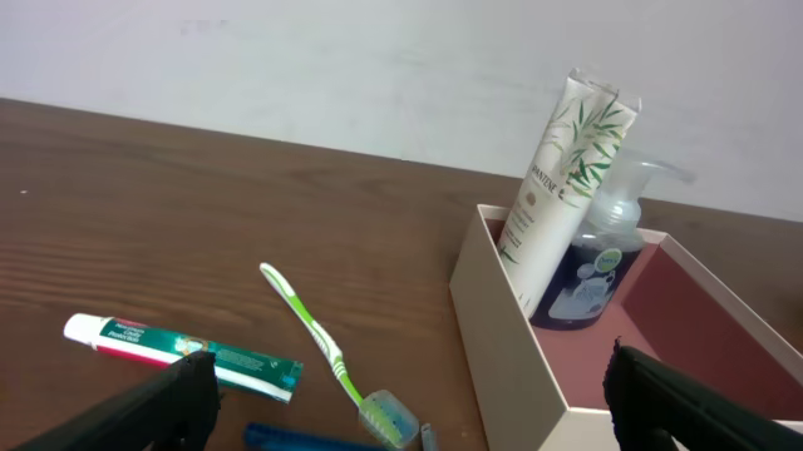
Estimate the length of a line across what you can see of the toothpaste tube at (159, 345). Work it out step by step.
True size ≈ 14.7 cm
Endpoints: (69, 320), (295, 383)
Size in the image = √((295 − 69)² + (383 − 320)²) = 235 px
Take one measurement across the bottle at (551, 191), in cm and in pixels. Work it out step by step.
True size ≈ 4.8 cm
Endpoints: (525, 178), (587, 209)
Size in the image = √((587 − 525)² + (209 − 178)²) = 69 px
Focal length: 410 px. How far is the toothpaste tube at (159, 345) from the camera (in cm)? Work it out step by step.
Depth = focal length × true size ÷ size in the image = 410 × 14.7 ÷ 235 = 25.6 cm
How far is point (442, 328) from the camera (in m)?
0.344
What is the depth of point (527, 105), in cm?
59.5
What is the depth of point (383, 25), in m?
0.517
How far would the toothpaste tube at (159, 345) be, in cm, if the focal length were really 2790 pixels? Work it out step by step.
Depth = focal length × true size ÷ size in the image = 2790 × 14.7 ÷ 235 = 174.5 cm
